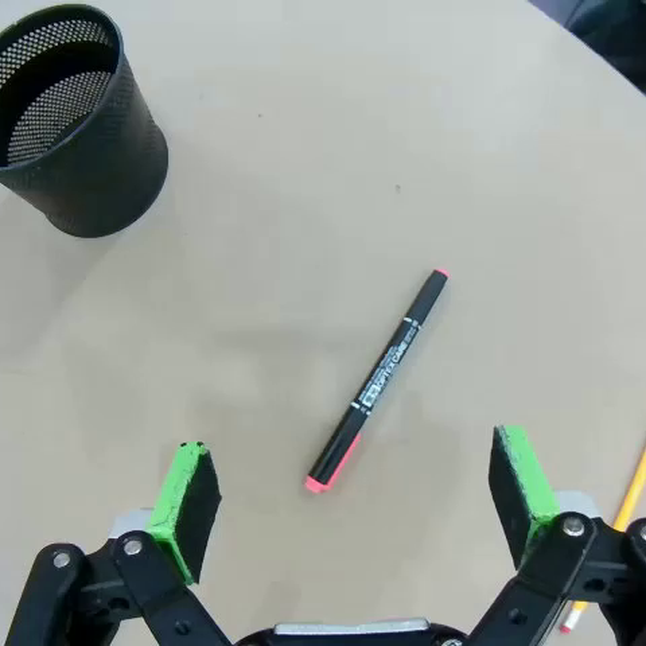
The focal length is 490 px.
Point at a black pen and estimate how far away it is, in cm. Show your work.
Pixel: (337, 451)
Edges: (313, 492), (444, 271)
Size in pixels = √((444 - 313)² + (492 - 271)²) = 257 px
True size ≈ 13.3 cm
Depth = focal length · true size / size in pixels = 490 · 13.3 / 257 = 25.4 cm
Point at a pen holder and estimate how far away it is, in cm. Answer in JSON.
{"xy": [53, 117], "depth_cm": 21.2}
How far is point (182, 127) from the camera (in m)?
0.246
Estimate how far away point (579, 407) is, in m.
0.267
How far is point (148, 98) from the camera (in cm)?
24.5
